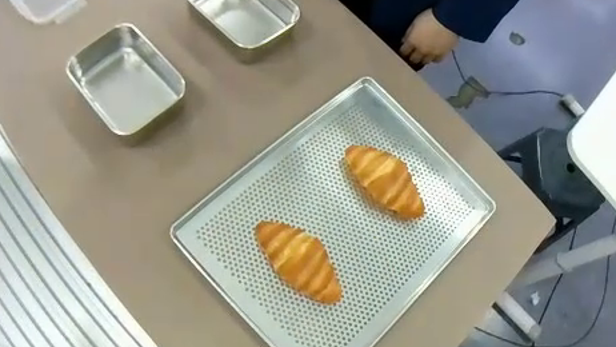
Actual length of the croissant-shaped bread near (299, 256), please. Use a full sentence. In real life, the croissant-shaped bread near (299, 256) is about 12.4 cm long.
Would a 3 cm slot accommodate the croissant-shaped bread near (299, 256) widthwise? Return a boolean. false
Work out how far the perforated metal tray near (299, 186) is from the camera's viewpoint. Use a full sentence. The distance between the camera and the perforated metal tray near (299, 186) comes out to 69.4 cm.
